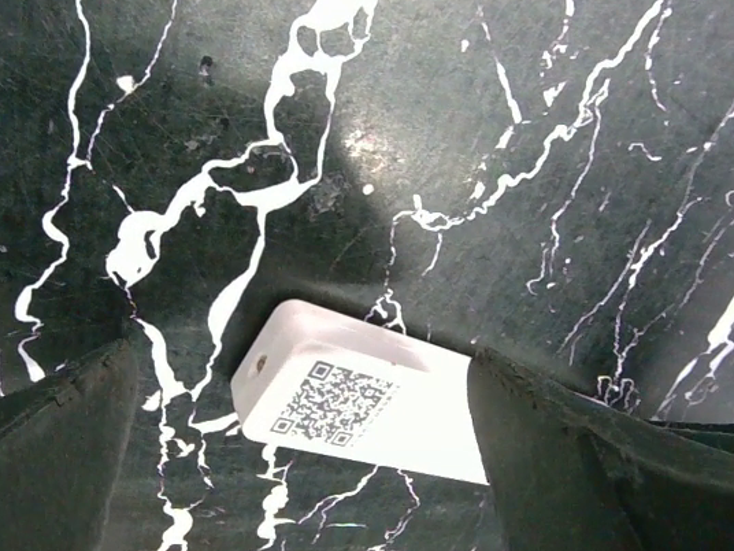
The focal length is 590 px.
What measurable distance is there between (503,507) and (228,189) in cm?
9.2

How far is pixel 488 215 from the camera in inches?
6.57

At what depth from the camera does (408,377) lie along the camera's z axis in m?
0.159

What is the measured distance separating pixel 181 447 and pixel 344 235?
8.2 centimetres

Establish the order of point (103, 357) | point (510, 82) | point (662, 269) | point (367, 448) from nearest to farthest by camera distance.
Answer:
point (103, 357) → point (510, 82) → point (367, 448) → point (662, 269)

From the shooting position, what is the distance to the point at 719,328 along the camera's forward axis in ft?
0.782

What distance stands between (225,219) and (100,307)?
38mm

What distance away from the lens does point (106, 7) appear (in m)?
0.106

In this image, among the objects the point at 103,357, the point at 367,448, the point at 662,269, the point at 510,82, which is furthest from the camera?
the point at 662,269

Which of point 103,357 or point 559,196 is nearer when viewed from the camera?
point 103,357

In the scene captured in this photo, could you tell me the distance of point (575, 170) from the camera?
169mm

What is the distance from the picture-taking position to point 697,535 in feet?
0.215

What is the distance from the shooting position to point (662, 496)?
72mm

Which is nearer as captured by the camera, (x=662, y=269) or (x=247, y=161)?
(x=247, y=161)

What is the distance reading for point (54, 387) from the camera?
0.335 feet

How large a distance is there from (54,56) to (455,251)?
0.361ft

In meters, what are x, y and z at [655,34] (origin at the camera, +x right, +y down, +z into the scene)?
(0.071, -0.060, 0.154)

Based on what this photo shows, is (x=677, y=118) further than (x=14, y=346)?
Yes

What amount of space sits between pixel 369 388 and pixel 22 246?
91 mm

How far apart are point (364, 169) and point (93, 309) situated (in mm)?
74

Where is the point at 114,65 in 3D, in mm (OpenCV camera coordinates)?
(-50, -41, 112)

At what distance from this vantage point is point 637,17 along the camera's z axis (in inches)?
5.88

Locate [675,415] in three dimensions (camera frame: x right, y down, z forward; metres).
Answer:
(0.132, 0.060, 0.265)
